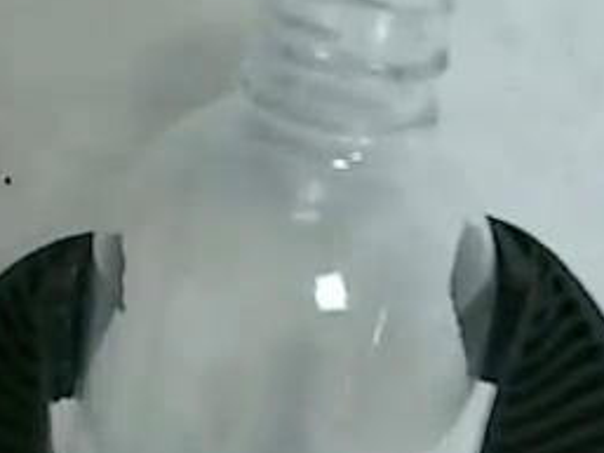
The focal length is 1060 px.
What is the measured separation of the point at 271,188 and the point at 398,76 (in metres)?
0.022

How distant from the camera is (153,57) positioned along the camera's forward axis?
136 mm

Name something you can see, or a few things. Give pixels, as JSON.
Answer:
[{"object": "clear bottle", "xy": [337, 57]}]

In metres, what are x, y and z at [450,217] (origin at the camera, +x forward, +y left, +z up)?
(0.140, -0.019, 0.001)

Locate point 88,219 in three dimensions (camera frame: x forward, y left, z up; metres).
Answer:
(0.145, 0.029, 0.001)

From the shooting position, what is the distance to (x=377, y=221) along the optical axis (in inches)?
5.52

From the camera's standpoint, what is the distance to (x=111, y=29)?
135 mm

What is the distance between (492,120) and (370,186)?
0.71 inches

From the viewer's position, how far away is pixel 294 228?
14.0cm

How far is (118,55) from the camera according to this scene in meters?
0.136

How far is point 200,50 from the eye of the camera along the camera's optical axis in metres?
0.136

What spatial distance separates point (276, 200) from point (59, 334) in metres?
0.036

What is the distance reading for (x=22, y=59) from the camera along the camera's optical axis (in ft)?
0.449

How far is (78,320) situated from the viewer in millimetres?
120
